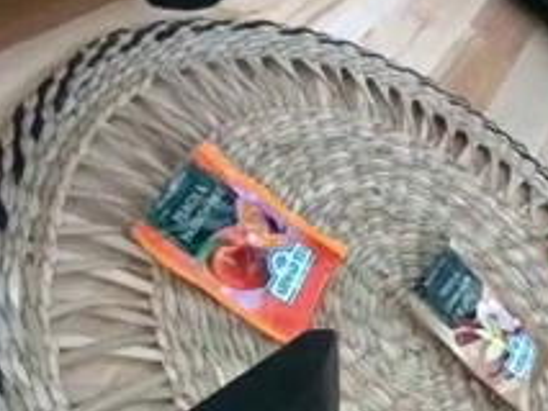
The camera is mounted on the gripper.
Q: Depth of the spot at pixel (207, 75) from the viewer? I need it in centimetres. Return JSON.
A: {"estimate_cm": 39.0}
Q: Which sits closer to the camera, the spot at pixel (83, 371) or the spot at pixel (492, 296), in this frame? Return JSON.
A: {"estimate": "spot at pixel (83, 371)"}
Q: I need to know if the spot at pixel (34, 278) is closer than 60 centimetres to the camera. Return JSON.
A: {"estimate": true}
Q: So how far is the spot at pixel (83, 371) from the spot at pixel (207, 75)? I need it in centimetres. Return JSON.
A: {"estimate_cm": 16.3}
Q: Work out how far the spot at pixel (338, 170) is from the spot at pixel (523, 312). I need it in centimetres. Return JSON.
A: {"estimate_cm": 11.3}
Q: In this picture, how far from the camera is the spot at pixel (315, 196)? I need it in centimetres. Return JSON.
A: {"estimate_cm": 37.4}
